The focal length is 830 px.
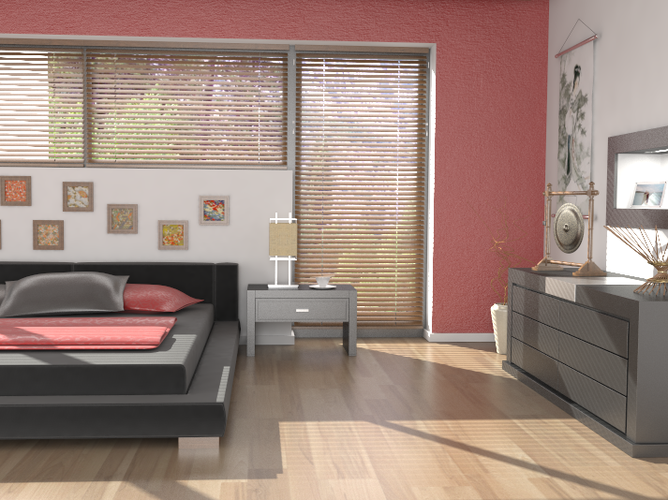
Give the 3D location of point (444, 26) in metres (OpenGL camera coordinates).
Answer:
(0.77, 1.56, -5.81)

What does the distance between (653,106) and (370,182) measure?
221 centimetres

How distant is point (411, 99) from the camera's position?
6056mm

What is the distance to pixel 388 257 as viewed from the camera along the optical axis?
6038 mm

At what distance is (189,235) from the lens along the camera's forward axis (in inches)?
222

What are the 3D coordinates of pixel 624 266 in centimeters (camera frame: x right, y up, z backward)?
(161, -9, -465)

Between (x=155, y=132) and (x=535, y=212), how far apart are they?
275 cm

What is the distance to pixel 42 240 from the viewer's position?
18.2ft

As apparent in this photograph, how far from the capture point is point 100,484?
284cm

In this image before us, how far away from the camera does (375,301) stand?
611 cm

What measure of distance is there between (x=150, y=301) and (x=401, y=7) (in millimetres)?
2674

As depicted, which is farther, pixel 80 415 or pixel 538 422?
pixel 538 422

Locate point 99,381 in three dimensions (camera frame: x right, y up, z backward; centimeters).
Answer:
(-95, -53, -336)

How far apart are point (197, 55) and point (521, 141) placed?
2383mm

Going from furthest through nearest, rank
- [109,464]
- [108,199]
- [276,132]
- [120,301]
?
[276,132], [108,199], [120,301], [109,464]

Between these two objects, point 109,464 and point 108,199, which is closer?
point 109,464

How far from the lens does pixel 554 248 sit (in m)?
5.75

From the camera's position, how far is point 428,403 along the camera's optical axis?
408 cm

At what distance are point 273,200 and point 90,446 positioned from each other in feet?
8.82

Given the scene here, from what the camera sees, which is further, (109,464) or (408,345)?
(408,345)

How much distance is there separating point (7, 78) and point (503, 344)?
384 cm

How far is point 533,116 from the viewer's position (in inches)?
232

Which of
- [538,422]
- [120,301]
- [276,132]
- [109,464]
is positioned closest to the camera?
[109,464]
